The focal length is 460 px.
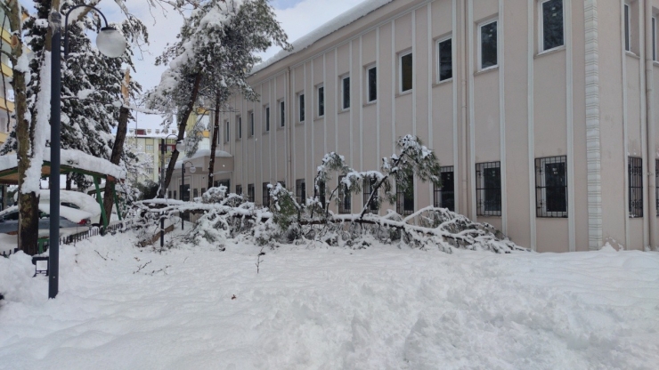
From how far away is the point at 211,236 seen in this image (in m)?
11.0

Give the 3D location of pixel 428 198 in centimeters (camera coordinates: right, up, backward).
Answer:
(266, -37, -1238)

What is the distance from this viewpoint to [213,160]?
65.8 feet

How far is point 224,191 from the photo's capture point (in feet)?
42.4

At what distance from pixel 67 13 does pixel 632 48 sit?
11.2m

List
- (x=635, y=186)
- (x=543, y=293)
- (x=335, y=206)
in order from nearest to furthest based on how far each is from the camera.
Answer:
(x=543, y=293)
(x=635, y=186)
(x=335, y=206)

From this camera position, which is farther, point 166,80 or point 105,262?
point 166,80

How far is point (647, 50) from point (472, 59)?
3.77 metres

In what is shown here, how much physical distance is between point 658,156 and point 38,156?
41.1 feet

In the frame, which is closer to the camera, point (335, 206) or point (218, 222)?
point (218, 222)

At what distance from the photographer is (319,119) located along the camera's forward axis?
16.9m

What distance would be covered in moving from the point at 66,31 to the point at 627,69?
35.0 feet

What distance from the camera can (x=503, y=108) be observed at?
1066 cm

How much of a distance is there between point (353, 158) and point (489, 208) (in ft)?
17.2

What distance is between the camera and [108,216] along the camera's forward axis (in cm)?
1509

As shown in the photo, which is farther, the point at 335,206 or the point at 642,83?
the point at 335,206

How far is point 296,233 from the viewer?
11.1 meters

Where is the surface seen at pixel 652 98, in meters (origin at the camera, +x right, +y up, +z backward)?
(7.15, 1.92, -10.25)

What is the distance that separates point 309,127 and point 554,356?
14274 millimetres

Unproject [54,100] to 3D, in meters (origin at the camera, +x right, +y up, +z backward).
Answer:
(-3.34, 1.02, -5.62)

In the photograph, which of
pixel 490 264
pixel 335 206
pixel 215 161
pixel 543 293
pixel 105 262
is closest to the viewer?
pixel 543 293

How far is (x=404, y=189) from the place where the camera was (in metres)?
10.2

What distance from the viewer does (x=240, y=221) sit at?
38.3ft
